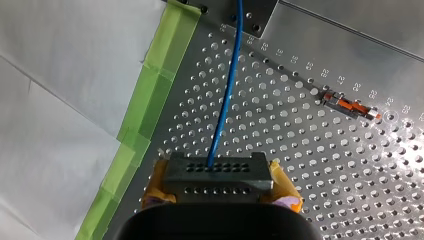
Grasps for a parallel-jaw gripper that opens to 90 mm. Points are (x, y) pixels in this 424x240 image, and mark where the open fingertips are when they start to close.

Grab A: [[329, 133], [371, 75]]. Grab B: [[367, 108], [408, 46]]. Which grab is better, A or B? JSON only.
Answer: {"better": "A", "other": "finger_hits_object"}

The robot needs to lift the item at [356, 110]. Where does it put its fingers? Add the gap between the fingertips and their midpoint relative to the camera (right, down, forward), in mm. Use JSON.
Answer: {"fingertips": [[339, 121], [360, 88]], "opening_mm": 30, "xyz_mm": [107, -18, 238]}

